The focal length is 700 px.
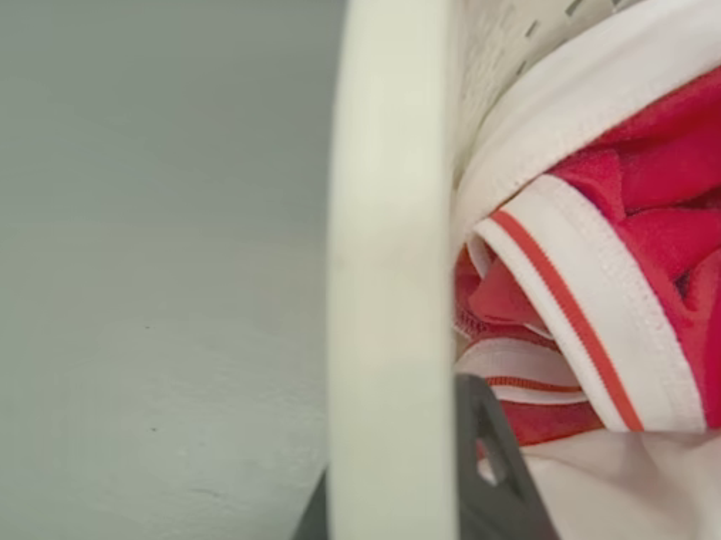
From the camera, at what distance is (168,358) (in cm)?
21.7

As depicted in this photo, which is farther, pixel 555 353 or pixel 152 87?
pixel 152 87

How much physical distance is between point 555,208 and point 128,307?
0.141m

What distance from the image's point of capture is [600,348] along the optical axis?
12.7 cm

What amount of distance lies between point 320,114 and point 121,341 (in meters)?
0.096

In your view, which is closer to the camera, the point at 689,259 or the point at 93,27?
the point at 689,259

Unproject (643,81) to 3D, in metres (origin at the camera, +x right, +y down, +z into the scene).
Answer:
(0.059, -0.039, 0.146)

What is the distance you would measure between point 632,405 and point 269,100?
0.523 ft

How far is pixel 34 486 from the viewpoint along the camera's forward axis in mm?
204

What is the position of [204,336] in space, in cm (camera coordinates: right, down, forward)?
(-4.8, 2.1, 21.9)

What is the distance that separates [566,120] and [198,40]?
0.143m

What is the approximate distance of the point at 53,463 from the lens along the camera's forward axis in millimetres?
206

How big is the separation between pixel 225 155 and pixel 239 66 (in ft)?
0.101

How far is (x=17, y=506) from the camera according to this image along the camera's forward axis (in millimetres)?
202

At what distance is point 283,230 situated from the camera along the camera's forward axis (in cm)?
22.7

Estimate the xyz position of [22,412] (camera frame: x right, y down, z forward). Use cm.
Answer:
(-10.1, 4.3, 21.1)

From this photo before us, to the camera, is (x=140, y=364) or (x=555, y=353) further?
(x=140, y=364)

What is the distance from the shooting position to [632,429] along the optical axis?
0.419ft

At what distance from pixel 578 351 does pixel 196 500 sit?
0.130 m

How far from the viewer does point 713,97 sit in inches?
5.67

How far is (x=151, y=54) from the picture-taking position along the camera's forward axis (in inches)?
9.54
